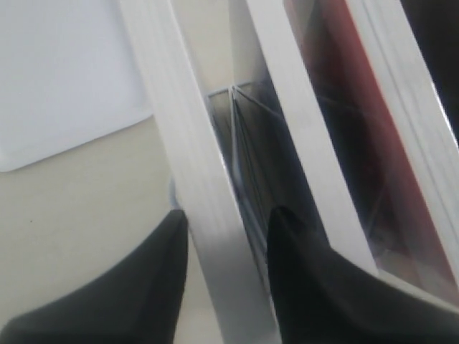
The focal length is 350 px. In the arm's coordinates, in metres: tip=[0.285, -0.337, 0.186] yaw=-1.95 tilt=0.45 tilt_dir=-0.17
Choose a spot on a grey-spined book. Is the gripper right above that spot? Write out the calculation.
Grey-spined book: at (201, 179)
Spot straight below the gripper: (233, 250)
Offset right in the image ≈ -0.011 m
Offset up in the image ≈ 0.024 m
Image right, in the arm's axes = (cos(yaw), sin(yaw)) = (cos(-1.95), sin(-1.95)) = (-0.370, -0.929)
Image up, in the arm's axes = (-sin(yaw), cos(yaw)) = (0.929, -0.370)
Move = offset right * image right + offset up * image up = -0.011 * (-0.370, -0.929) + 0.024 * (0.929, -0.370) = (0.026, 0.001) m
New position = tip + move = (0.285, -0.337) + (0.026, 0.001) = (0.311, -0.336) m
Distance to move = sqrt(0.026^2 + 0.001^2) = 0.026 m
Lined up (within 0.02 m)? 0.026 >= 0.02, so no
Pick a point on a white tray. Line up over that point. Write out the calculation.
White tray: at (64, 71)
Spot straight below the gripper: (233, 250)
Offset right in the image ≈ -0.187 m
Offset up in the image ≈ 0.135 m
Image right, in the arm's axes = (cos(yaw), sin(yaw)) = (cos(-1.95), sin(-1.95)) = (-0.370, -0.929)
Image up, in the arm's axes = (-sin(yaw), cos(yaw)) = (0.929, -0.370)
Move = offset right * image right + offset up * image up = -0.187 * (-0.370, -0.929) + 0.135 * (0.929, -0.370) = (0.195, 0.124) m
New position = tip + move = (0.285, -0.337) + (0.195, 0.124) = (0.480, -0.213) m
Distance to move = sqrt(0.195^2 + 0.124^2) = 0.231 m
Already lined up (within 0.02 m)? 0.231 >= 0.02, so no
